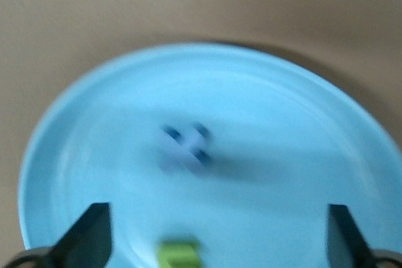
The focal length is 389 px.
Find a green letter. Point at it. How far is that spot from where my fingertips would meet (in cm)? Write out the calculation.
Where the fingertips would meet: at (218, 227), depth: about 16.4 cm
Green letter: at (180, 259), depth: about 21.1 cm
Ahead = object depth - fingertip depth = 21.1 - 16.4 = 4.7 cm
Right of the fingertips: about -2.4 cm
Down from the fingertips: about 3.5 cm
Total distance = sqrt(ahead^2 + right^2 + down^2) = sqrt(4.7^2 + (-2.4)^2 + 3.5^2) = 6.3 cm
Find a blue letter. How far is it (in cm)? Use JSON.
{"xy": [186, 146], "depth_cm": 19.8}
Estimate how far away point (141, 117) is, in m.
0.196
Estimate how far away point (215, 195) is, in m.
0.207
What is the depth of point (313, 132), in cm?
18.7
